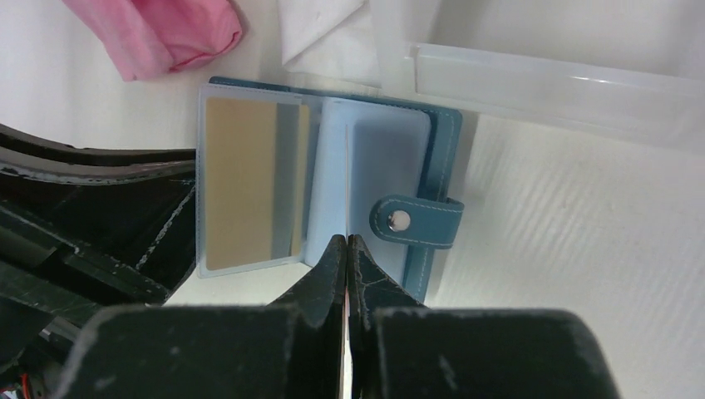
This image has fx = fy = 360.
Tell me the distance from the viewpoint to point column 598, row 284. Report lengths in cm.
Maybe 17 centimetres.

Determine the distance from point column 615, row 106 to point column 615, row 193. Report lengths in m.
It's about 0.05 metres.

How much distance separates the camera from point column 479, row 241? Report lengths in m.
It's 0.18 metres away.

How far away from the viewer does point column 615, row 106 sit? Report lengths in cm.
The camera is 12 centimetres from point column 615, row 106.

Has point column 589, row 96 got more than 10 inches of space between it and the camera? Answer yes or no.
no

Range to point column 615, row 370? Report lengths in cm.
Estimated at 17 centimetres.

